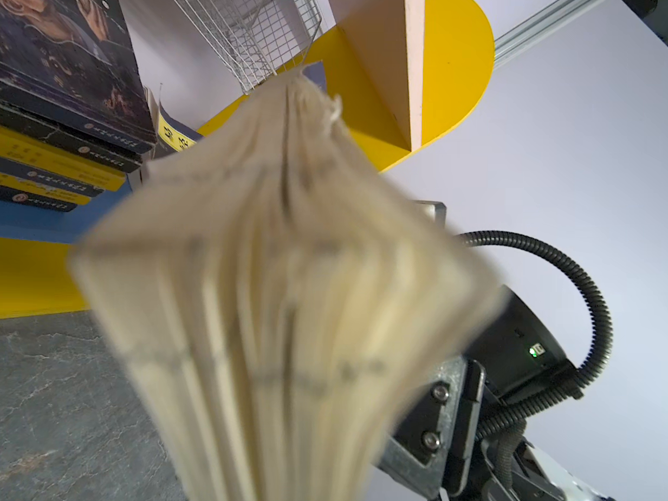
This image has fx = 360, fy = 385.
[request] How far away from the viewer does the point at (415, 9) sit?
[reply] 214 millimeters
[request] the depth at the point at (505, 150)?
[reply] 866 millimeters
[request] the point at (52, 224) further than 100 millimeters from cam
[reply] yes
